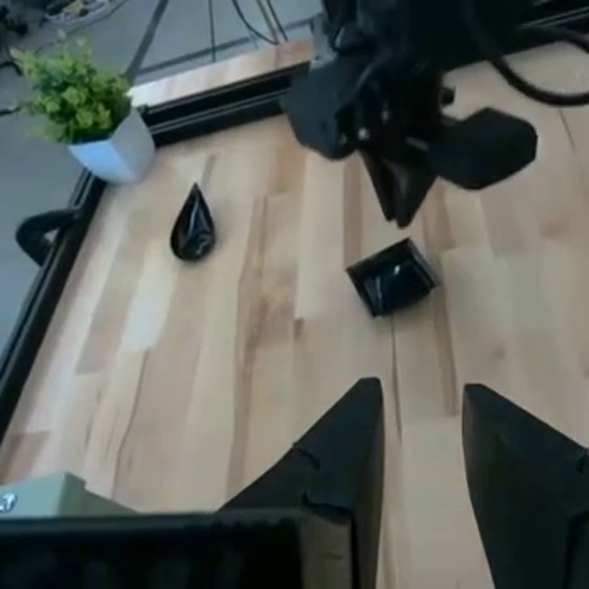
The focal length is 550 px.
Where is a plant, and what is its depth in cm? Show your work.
Pixel: (80, 100)
Edge pixels: (35, 96), (127, 83)
Apparent size = √((127 − 35)² + (96 − 83)²) = 93 px
Real size ≈ 9.6 cm
Distance from the camera = focal length × real size ÷ apparent size = 550 × 9.6 ÷ 93 = 56.8 cm
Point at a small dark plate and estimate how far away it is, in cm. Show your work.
Pixel: (393, 278)
Edge pixels: (360, 295), (427, 262)
Apparent size = √((427 − 360)² + (295 − 262)²) = 75 px
Real size ≈ 6.2 cm
Distance from the camera = focal length × real size ÷ apparent size = 550 × 6.2 ÷ 75 = 45.5 cm
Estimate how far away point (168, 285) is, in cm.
54.5
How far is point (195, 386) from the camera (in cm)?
45.9
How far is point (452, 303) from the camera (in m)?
0.439
